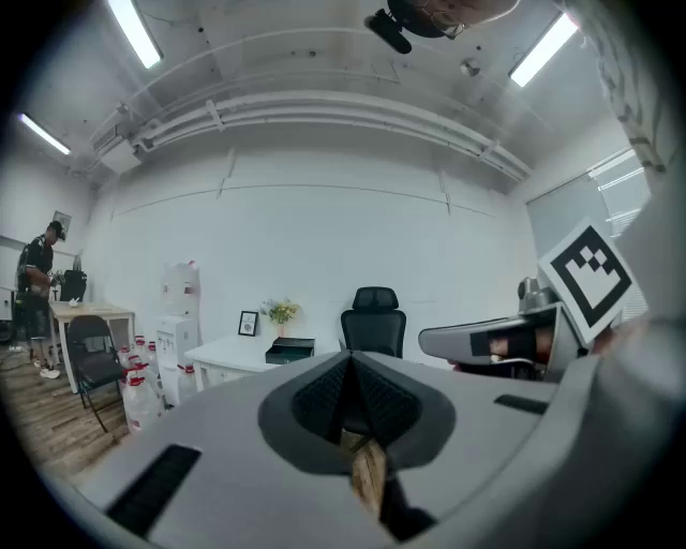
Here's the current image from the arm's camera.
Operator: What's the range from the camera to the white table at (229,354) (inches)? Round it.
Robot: ~29 inches.
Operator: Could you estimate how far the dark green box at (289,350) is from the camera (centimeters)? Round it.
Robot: ~87 centimeters.
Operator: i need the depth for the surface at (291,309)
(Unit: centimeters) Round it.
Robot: ~119 centimeters.
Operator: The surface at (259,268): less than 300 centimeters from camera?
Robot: Yes.
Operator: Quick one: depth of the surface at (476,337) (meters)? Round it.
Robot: ~0.10 meters.
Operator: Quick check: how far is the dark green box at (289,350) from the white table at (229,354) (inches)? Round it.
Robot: ~14 inches.
